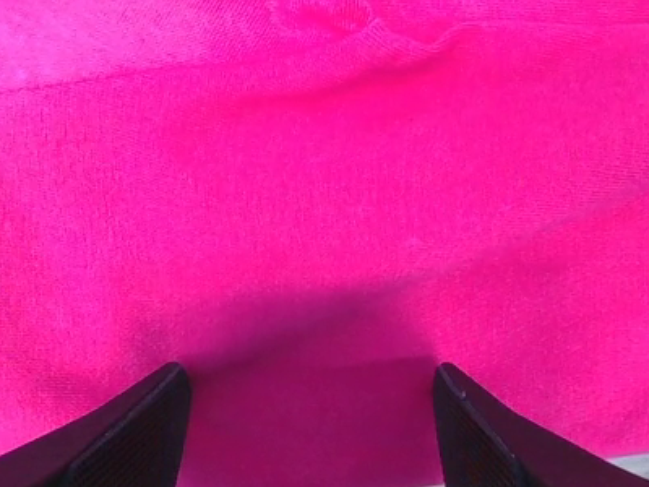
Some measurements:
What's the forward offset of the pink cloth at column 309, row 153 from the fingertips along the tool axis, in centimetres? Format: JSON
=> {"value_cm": 3.4}
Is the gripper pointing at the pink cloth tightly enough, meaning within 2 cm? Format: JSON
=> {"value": false}
